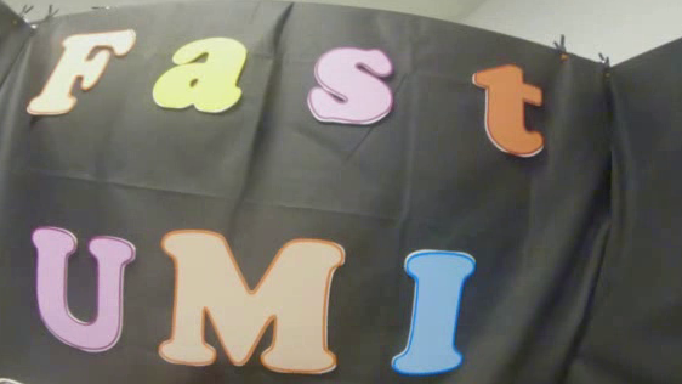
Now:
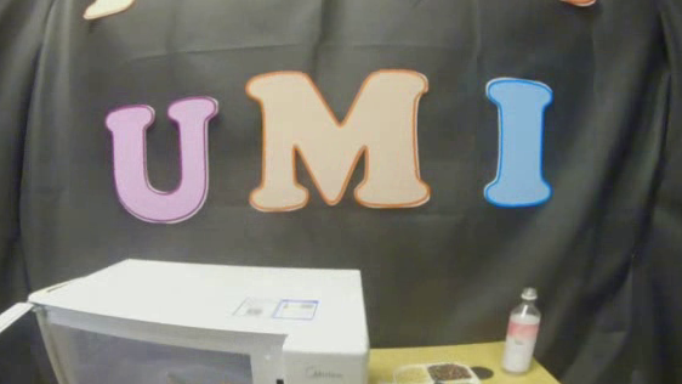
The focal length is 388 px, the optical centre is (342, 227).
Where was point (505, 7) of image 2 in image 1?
[441, 162]
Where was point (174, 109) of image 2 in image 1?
[94, 245]
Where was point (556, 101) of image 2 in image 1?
[478, 270]
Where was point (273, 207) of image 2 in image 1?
[181, 360]
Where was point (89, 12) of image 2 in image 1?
[32, 106]
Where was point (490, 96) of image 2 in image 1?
[409, 270]
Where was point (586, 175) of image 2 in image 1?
[502, 341]
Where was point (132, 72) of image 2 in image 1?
[61, 188]
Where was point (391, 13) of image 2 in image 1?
[320, 168]
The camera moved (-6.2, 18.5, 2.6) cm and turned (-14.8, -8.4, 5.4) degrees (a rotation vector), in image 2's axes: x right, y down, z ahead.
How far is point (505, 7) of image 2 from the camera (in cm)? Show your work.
Match in image 1: (441, 162)
Lens distortion: too large to triangulate
Depth by eye ≈ 72.7 cm
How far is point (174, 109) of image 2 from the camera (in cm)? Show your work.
Match in image 1: (94, 245)
Lens distortion: too large to triangulate
Depth by eye ≈ 77.0 cm
